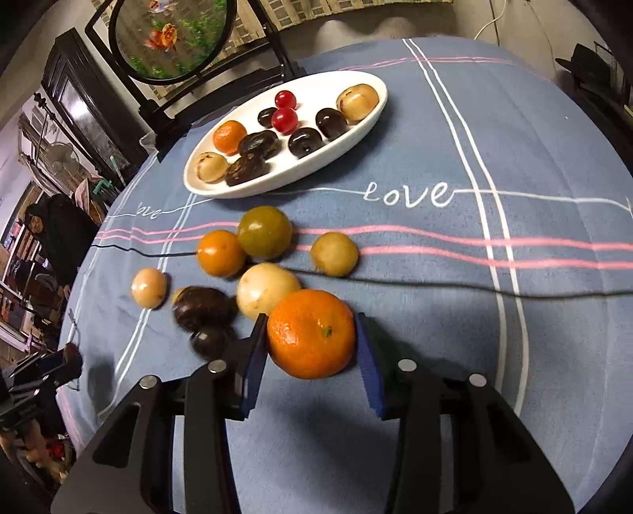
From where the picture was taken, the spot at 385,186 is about 17.2 cm away.
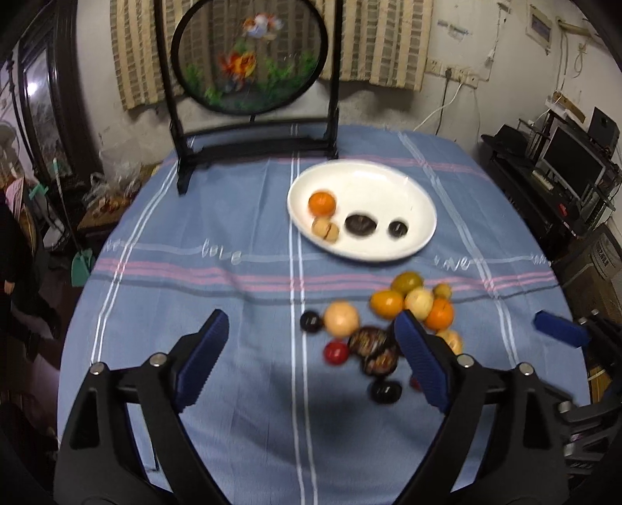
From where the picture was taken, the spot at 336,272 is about 33.4 cm away.
